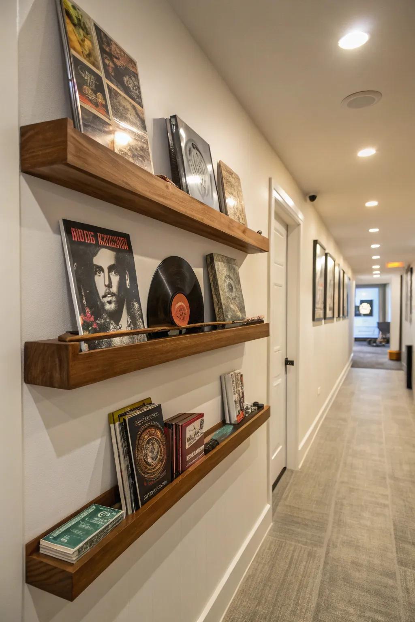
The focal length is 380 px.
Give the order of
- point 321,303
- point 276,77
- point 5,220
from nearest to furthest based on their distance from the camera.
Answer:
point 5,220 < point 276,77 < point 321,303

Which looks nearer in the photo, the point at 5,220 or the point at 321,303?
the point at 5,220

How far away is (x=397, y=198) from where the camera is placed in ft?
12.0

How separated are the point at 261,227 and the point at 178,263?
1095mm

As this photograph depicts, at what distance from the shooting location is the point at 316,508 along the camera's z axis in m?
2.67

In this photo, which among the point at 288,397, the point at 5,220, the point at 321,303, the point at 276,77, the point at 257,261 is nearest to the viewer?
the point at 5,220

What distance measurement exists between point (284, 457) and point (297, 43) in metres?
2.98

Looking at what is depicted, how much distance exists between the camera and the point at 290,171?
296 cm

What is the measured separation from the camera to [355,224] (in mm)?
4840

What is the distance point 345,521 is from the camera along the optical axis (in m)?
2.50

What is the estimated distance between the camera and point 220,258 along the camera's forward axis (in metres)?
1.63

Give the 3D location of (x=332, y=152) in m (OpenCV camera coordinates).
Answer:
(0.85, -1.07, 2.57)

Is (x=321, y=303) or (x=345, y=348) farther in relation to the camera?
(x=345, y=348)

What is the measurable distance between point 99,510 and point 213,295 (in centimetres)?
90

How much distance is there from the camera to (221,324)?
1.45 metres

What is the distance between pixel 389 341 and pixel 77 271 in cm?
1462

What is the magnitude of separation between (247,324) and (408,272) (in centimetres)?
848

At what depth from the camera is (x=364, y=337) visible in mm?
16922

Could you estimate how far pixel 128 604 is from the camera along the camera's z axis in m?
1.07

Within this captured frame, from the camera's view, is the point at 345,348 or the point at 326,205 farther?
the point at 345,348

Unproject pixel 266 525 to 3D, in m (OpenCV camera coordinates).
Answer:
(0.37, 1.33, 2.36)

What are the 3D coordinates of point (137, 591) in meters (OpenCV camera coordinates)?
(-0.20, 0.82, 1.11)

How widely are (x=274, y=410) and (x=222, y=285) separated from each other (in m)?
1.67
